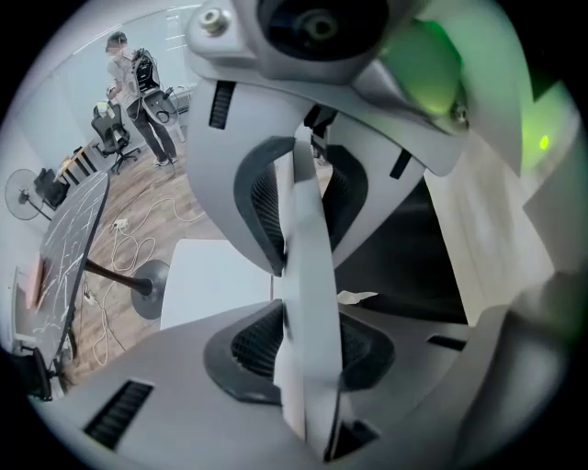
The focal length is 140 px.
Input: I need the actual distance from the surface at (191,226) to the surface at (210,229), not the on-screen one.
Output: Around 183 mm.
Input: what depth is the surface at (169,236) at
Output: Around 882 mm.
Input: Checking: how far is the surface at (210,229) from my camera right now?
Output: That's 951 mm.
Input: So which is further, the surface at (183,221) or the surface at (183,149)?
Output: That would be the surface at (183,149).
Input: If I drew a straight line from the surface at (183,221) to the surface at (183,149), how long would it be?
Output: 1371 mm
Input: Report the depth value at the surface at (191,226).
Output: Roughly 943 mm from the viewpoint.
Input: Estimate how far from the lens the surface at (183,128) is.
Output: That's 1758 mm.
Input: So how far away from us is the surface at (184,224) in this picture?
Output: 940 mm from the camera.
